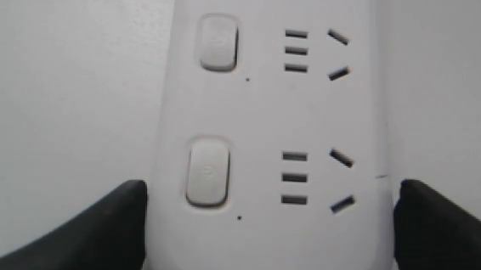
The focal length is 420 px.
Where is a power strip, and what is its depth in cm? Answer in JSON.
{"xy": [270, 209], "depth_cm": 11.4}
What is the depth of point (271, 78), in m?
0.127
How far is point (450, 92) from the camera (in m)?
0.174
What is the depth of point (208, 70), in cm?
12.6
